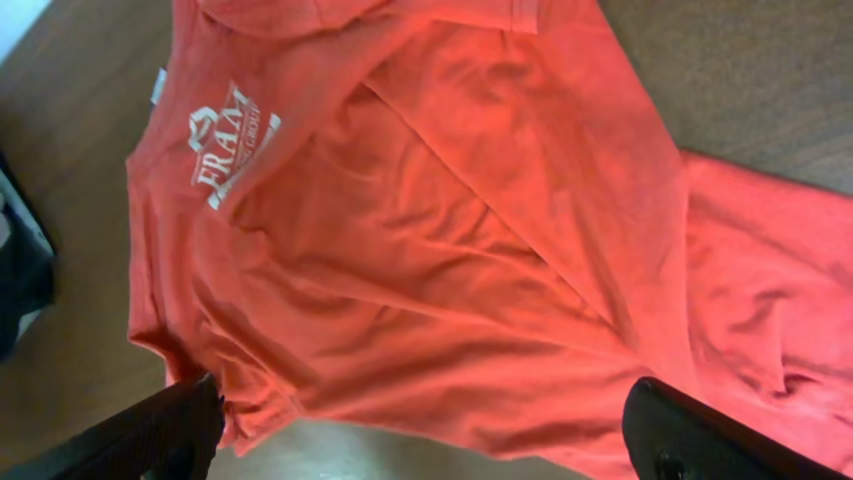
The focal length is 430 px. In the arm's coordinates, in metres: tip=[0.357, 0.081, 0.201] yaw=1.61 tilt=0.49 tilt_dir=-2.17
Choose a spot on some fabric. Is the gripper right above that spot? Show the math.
Fabric: at (443, 248)
Going straight down, the gripper lands at: (549, 250)
Error right in the image ≈ -0.075 m
Error up in the image ≈ -0.004 m
Image right, in the arm's axes = (cos(yaw), sin(yaw)) = (cos(1.61), sin(1.61)) = (-0.039, 0.999)
Image up, in the arm's axes = (-sin(yaw), cos(yaw)) = (-0.999, -0.039)
Move = error right × image right + error up × image up = -0.075 × (-0.039, 0.999) + (-0.004) × (-0.999, -0.039) = (0.007, -0.075) m
Target = tip + move = (0.357, 0.081) + (0.007, -0.075) = (0.364, 0.006) m
Length of the move = √(0.007² + (-0.075)²) = 0.075 m
Lined up (within 0.02 m)? 0.075 ≥ 0.02, so no
